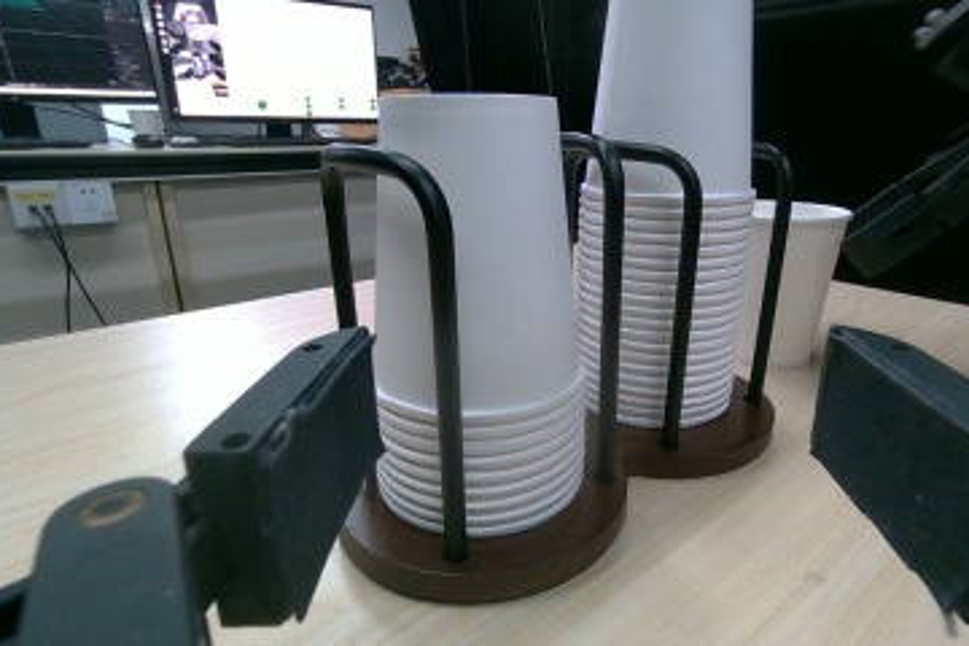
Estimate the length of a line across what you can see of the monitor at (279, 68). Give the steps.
True span ≈ 62.8 cm
Endpoints: (154, 68), (375, 68)
Apparent span = 375 − 154 = 221 px
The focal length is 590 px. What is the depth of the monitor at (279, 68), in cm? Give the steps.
Distance = focal length × true span ÷ apparent span = 590 × 62.8 ÷ 221 = 167.7 cm
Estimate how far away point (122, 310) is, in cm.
140.1
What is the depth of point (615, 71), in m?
0.227
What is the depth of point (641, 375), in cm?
24.7
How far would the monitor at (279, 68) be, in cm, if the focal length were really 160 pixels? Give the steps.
Distance = focal length × true span ÷ apparent span = 160 × 62.8 ÷ 221 = 45.5 cm
